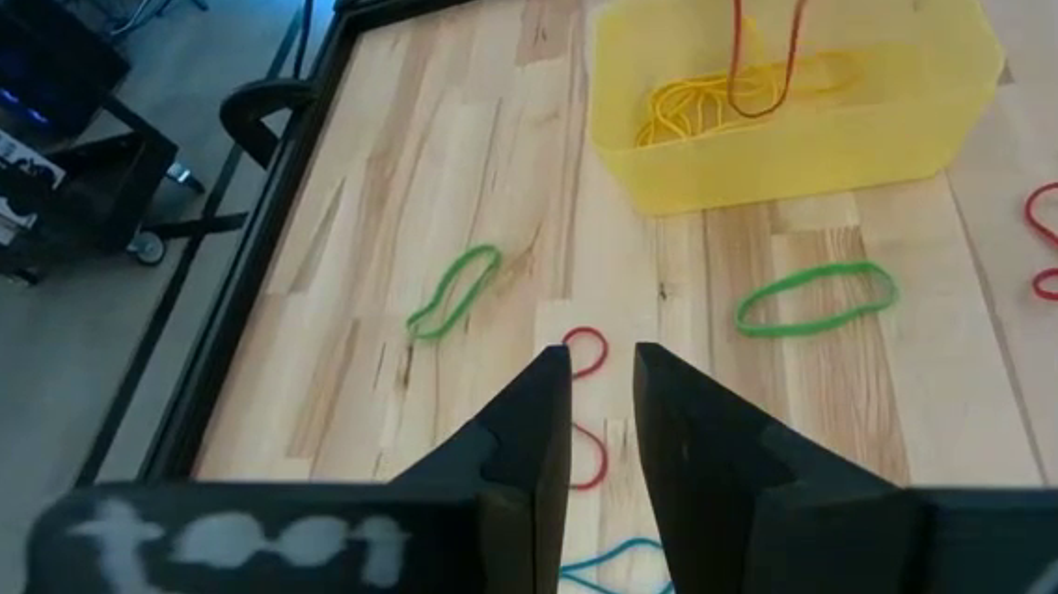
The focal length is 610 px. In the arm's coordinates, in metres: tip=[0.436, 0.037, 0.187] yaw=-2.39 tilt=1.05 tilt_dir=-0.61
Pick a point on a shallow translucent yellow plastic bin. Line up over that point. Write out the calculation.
Shallow translucent yellow plastic bin: pixel (893, 12)
Spot straight below the gripper: (730, 575)
Error right in the image ≈ 0.148 m
Error up in the image ≈ 0.277 m
Image right, in the arm's axes = (cos(yaw), sin(yaw)) = (cos(-2.39), sin(-2.39)) = (-0.731, -0.683)
Image up, in the arm's axes = (-sin(yaw), cos(yaw)) = (0.683, -0.731)
Move = error right * image right + error up * image up = 0.148 * (-0.731, -0.683) + 0.277 * (0.683, -0.731) = (0.081, -0.304) m
Target = tip + move = (0.436, 0.037) + (0.081, -0.304) = (0.517, -0.267) m
Length of the move = sqrt(0.081^2 + (-0.304)^2) = 0.315 m
Already lined up (within 0.02 m)? 0.315 >= 0.02, so no
